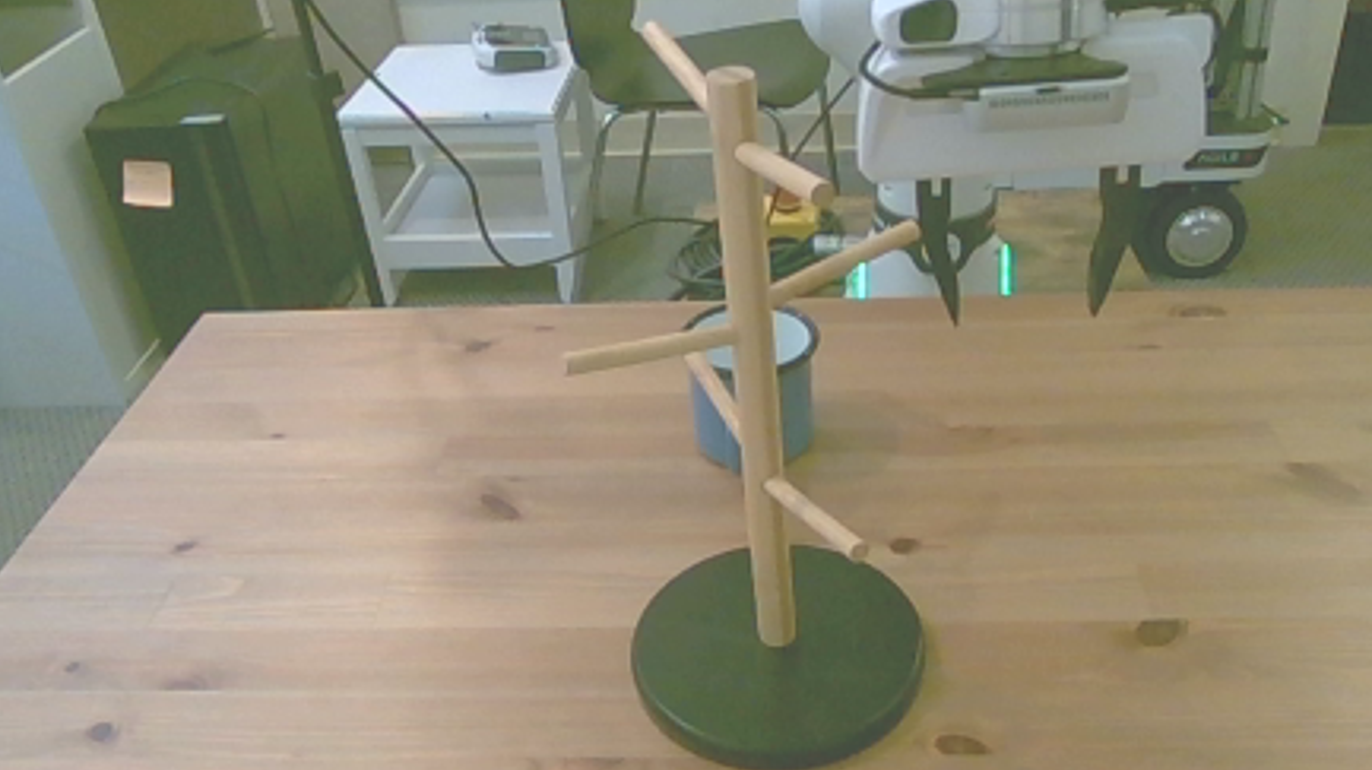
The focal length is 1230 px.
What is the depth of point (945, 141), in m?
0.707
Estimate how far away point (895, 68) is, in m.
0.680
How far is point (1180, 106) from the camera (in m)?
0.693
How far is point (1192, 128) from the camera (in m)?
0.698
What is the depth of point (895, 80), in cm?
68.7
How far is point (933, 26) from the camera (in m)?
0.663
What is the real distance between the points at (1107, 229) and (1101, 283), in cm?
3.5
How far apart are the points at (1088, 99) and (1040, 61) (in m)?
0.042
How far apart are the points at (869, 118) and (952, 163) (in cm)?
5.6
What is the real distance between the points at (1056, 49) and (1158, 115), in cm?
7.5
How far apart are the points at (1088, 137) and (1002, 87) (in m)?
0.058
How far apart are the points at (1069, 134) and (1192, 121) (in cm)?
6.9
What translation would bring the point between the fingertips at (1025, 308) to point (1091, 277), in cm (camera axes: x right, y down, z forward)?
3.7, -1.8, -1.7
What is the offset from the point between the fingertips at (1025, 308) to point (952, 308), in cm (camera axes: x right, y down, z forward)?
-4.8, 0.1, -1.0
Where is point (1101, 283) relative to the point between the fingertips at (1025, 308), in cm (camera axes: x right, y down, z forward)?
4.2, -1.4, -2.2
